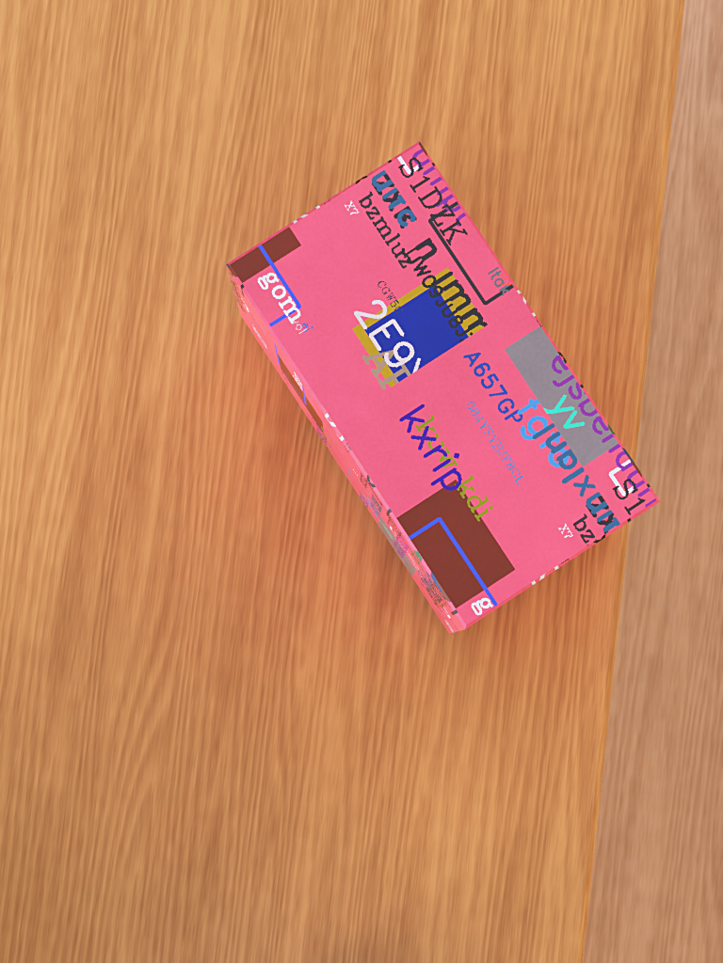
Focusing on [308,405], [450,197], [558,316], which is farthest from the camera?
[558,316]

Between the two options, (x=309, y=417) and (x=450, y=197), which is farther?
(x=309, y=417)

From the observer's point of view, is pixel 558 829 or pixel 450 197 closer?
pixel 450 197

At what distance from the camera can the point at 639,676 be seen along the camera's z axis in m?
1.466

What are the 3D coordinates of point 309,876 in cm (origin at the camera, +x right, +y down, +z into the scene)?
(-1.6, 11.8, 57.3)

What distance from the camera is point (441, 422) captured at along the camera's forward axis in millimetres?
507

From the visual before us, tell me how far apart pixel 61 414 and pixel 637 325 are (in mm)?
179

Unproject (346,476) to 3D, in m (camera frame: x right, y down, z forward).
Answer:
(-0.004, -0.002, 0.580)

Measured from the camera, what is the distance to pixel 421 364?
0.509 metres

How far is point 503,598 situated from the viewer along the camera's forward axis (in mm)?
503

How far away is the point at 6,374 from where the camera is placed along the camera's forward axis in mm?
586

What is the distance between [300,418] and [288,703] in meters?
0.087

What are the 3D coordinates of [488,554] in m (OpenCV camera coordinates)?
(0.033, 0.019, 0.504)

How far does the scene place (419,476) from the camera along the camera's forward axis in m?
0.506

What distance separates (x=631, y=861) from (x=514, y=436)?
1.006 metres

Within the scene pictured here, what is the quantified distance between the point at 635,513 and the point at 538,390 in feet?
0.136

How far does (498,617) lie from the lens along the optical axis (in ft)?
1.906

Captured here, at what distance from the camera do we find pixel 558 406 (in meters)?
0.508

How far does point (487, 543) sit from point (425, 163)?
0.339 ft

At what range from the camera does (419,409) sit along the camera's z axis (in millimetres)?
507

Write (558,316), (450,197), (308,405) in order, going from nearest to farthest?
(450,197), (308,405), (558,316)

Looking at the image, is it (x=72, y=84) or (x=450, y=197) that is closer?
(x=450, y=197)

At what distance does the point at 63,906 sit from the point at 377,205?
229 millimetres
